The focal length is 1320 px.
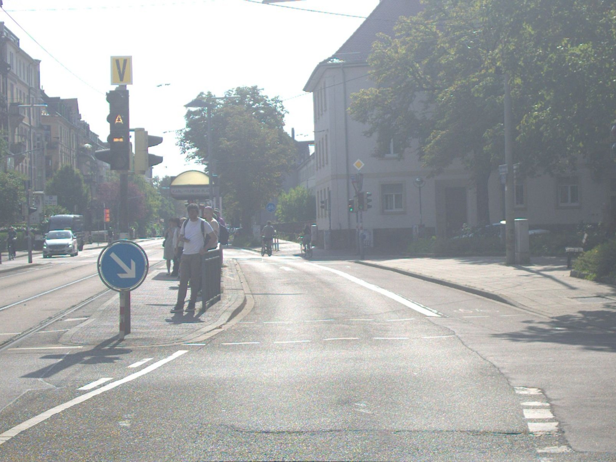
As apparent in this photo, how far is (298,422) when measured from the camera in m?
10.2

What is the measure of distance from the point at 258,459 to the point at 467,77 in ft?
179

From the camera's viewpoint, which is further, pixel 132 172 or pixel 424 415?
pixel 132 172

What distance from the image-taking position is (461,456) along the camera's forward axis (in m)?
8.65

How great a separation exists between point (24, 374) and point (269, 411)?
380cm

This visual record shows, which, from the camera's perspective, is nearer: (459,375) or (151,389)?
(151,389)

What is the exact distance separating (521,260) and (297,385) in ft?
92.0

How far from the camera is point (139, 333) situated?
17.6m

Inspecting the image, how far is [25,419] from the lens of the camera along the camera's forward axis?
10.2 meters

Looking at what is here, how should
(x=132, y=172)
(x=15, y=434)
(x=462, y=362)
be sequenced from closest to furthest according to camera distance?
(x=15, y=434) < (x=462, y=362) < (x=132, y=172)

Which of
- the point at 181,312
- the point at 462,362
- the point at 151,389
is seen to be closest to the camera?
the point at 151,389

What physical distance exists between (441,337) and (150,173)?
4517 mm

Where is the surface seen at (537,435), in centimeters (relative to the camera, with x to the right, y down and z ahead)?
(166, 147, 957)

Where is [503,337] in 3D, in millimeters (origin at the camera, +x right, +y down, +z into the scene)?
(2605, 1418, 17638)

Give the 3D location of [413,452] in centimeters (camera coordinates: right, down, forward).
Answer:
(71, 148, 889)

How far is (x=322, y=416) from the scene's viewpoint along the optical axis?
410 inches

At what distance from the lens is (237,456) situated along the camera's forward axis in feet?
28.6

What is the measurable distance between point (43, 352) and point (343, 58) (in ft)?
191

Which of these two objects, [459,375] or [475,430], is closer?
[475,430]

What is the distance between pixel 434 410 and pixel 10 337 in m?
8.72

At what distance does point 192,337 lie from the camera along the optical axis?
1734 cm

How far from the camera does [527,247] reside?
3991 cm

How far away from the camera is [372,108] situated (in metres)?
67.2
